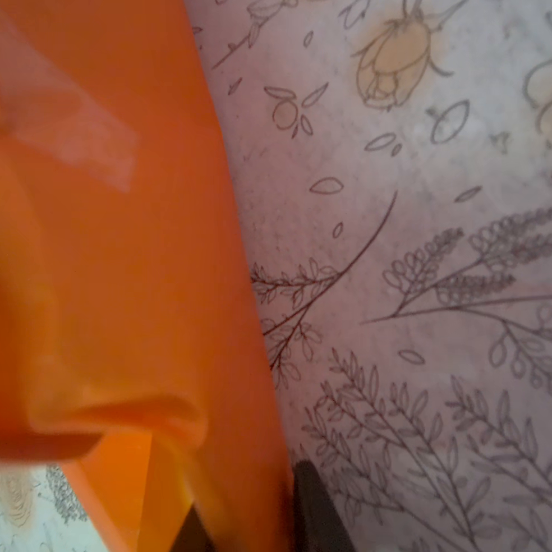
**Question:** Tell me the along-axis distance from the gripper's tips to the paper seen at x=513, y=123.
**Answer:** Looks like 22 millimetres.

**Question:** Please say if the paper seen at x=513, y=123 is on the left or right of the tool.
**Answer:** The answer is right.

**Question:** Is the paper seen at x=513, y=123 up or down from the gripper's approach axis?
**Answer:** Move the gripper up.

